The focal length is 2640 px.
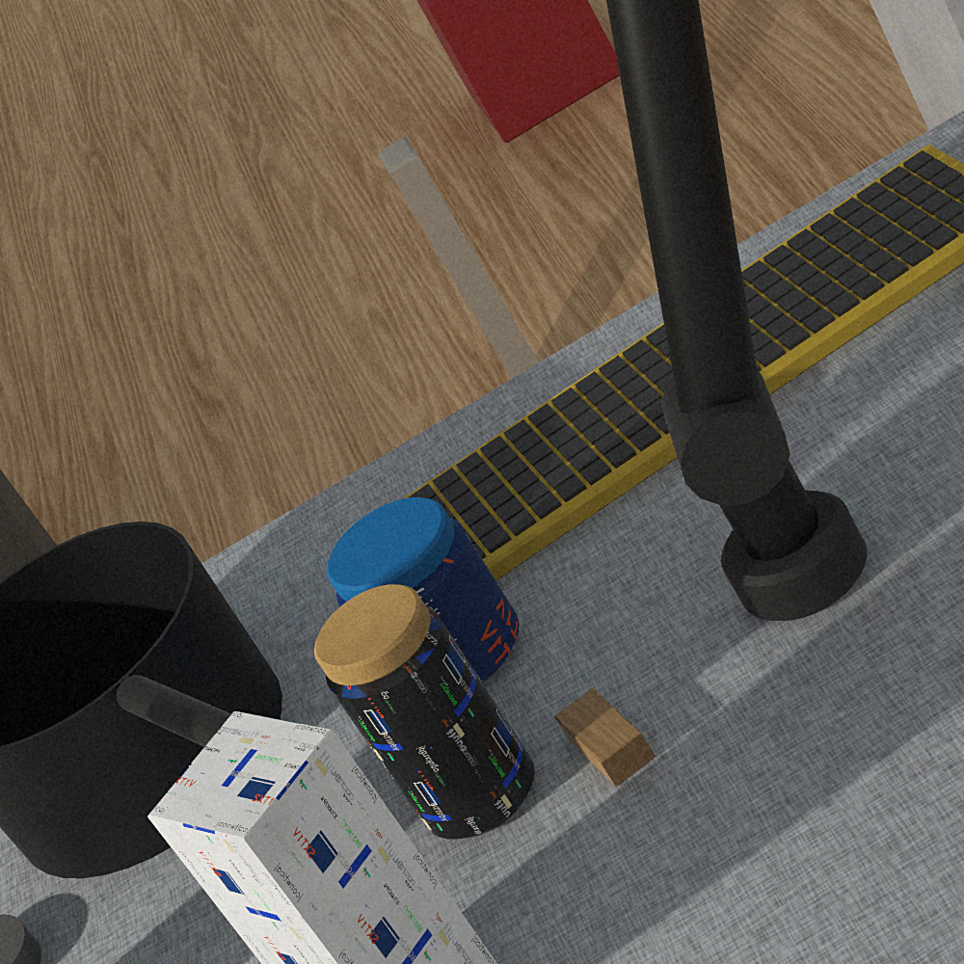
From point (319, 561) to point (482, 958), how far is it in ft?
1.539

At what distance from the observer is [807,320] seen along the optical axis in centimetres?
167.5

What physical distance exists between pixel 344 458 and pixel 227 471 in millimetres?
197

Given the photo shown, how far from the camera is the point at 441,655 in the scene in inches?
55.53

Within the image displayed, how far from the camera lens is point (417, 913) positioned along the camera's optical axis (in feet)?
4.318

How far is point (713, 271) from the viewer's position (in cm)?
136.8

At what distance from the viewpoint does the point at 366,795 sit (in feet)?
4.223

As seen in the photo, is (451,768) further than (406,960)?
Yes

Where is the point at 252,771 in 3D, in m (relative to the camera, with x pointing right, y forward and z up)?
(-0.111, 1.273, -0.139)

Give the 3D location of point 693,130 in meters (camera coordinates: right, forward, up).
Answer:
(0.106, 1.325, 0.176)

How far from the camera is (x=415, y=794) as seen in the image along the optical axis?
144.7 centimetres

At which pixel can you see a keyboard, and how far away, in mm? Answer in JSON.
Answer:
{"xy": [789, 336], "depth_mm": 1670}

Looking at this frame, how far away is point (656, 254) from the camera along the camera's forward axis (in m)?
1.374

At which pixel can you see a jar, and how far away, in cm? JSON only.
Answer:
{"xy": [424, 711], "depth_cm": 140.9}

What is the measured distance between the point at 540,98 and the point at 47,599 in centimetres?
213.7

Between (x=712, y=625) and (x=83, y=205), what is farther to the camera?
(x=83, y=205)

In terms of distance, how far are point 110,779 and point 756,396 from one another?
0.451 m

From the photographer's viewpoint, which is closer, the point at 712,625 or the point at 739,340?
the point at 739,340

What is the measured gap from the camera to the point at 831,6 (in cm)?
360.0
